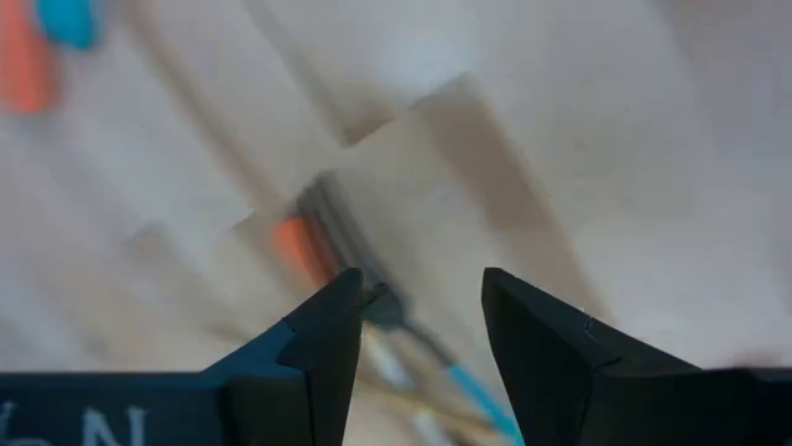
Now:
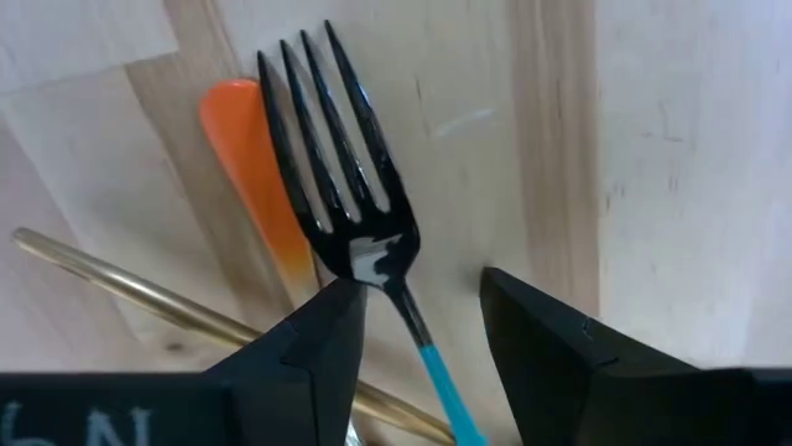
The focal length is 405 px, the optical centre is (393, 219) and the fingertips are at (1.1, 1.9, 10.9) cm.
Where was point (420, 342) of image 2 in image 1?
[446, 362]
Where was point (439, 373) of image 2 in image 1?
[477, 386]
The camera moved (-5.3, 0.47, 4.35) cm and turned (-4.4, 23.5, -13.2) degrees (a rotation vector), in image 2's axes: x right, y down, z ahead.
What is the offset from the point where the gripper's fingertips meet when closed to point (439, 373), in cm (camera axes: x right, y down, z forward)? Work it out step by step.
Match in image 1: (477, 386)
Lens distortion: small
Corrected for the turn = (477, 386) rotated by (4.4, -23.5, 13.2) degrees = (273, 349)
Disparity in x = 273 − 439 = -166 px
Pixels from centre = 273 − 393 = -120 px
Depth = (focal length × move right − pixels from centre × move ahead) / disparity = (405 × (-5.3) − (-120) × 4.35) / (-166) = (-2146.5 − (-522)) / (-166) = -1624.5 / (-166) = 9.8 cm
Right of the camera = (x − centre x) × depth / focal length = (439 − 393) × 9.8 / 405 = 1.1 cm
Down from the camera = (y − centre y) × depth / focal length = (373 − 219) × 9.8 / 405 = 3.7 cm
Offset = (right, down, depth) − fingertips = (1.1, 3.7, 9.8) − (1.1, 1.9, 10.9) = (0.0, 1.8, -1.1) cm
Between the fingers? maybe
